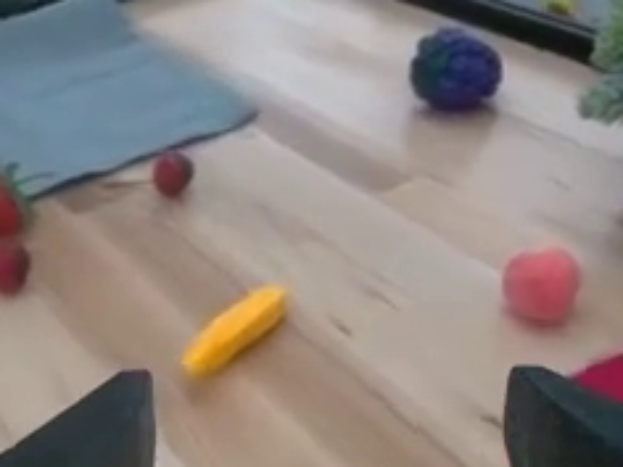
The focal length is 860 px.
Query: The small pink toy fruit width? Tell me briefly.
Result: Somewhere near 3.1 centimeters.
